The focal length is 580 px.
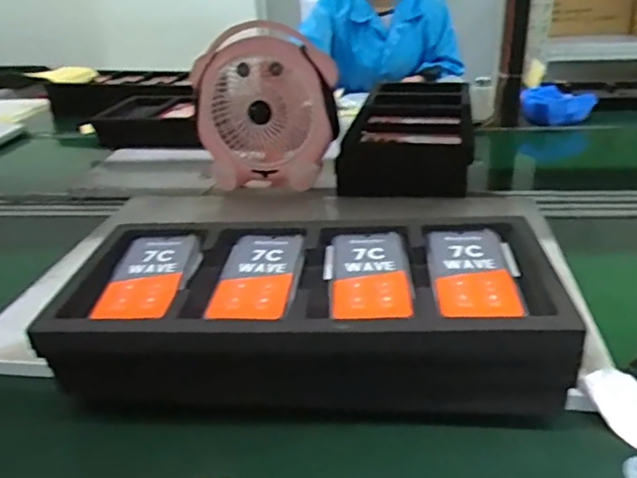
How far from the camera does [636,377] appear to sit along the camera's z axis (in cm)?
54.6

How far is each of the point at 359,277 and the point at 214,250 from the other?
6.87 inches

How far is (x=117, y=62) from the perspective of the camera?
264.1 centimetres

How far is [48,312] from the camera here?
1.736 ft

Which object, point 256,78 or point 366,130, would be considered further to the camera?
point 366,130

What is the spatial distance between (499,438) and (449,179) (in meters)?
0.54

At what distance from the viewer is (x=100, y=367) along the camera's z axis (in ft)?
1.75

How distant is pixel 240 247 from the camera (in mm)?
657

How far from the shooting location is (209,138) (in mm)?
1029

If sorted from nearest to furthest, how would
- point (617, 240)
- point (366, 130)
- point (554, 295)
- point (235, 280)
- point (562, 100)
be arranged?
point (554, 295), point (235, 280), point (617, 240), point (366, 130), point (562, 100)

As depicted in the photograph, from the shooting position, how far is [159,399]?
21.96 inches

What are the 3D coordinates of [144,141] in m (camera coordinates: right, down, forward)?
(-0.400, -0.223, 1.328)

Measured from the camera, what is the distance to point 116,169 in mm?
1243

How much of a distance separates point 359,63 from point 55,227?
3.453ft

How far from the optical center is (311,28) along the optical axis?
4.886 feet

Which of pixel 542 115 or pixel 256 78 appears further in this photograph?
pixel 542 115

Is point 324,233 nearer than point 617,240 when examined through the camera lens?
Yes

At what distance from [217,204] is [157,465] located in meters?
0.55

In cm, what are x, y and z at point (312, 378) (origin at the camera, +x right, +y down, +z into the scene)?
(-0.6, 12.8, 53.0)

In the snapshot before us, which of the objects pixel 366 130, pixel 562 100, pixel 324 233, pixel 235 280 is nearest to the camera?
pixel 235 280

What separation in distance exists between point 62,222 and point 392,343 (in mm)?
738

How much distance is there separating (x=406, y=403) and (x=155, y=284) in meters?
0.28

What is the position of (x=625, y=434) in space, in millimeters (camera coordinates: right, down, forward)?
(281, 179, 531)
